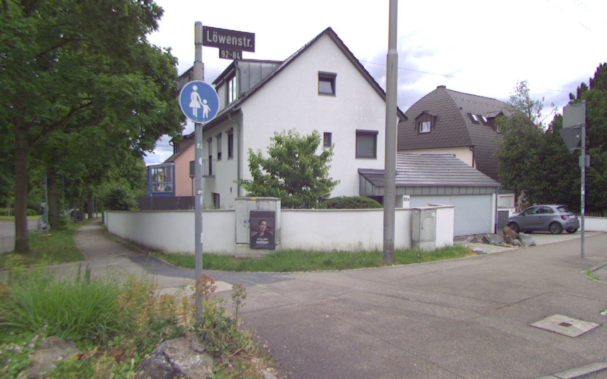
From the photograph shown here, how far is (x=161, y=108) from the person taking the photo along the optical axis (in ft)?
46.3

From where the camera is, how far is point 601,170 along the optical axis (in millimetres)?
24795

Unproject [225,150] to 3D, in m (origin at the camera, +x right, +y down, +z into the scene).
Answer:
(-3.85, -1.87, 21.26)

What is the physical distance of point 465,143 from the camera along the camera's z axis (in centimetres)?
3255

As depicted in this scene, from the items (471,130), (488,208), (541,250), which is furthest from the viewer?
(471,130)

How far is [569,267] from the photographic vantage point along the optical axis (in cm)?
928

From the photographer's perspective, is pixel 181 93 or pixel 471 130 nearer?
pixel 181 93

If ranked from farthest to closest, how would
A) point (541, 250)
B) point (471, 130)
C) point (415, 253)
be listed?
point (471, 130), point (541, 250), point (415, 253)

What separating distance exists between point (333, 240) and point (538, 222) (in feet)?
54.0

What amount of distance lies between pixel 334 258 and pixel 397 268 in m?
1.38

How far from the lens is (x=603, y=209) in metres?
26.3

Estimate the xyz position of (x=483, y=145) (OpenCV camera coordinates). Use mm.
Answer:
(13656, -3174, 32641)

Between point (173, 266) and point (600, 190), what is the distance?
2600 cm

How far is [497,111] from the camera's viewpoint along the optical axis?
115ft

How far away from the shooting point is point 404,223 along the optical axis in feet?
37.6

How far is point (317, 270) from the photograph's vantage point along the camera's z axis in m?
8.47

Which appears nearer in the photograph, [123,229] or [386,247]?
[386,247]

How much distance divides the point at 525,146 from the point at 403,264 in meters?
23.3

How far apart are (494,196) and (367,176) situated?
8440 mm

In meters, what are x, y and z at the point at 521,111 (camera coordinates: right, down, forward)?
(15.00, -5.14, 29.56)

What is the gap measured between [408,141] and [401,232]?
27106 millimetres

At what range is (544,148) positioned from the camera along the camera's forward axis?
2768 centimetres

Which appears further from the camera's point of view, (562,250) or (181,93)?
(562,250)
